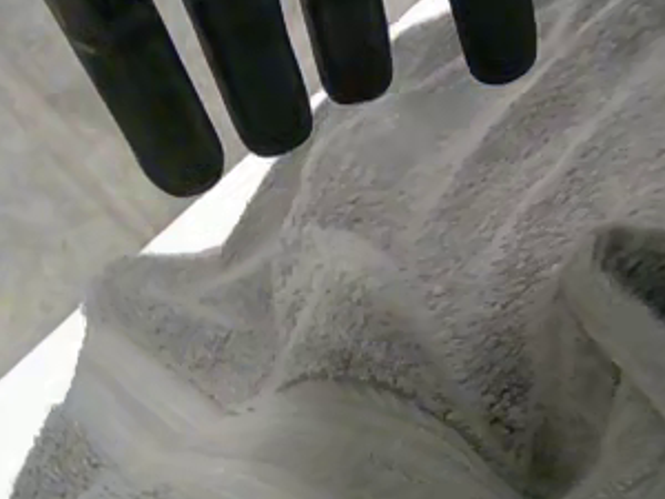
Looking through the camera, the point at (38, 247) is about 65.2 centimeters away.
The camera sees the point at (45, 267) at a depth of 65.5 centimeters.
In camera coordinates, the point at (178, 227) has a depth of 65.6 centimeters.
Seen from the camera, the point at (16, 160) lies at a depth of 64.4 centimeters.
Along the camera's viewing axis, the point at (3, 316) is 64.6 centimeters out.
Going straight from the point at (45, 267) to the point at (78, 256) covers 2.3 centimeters.
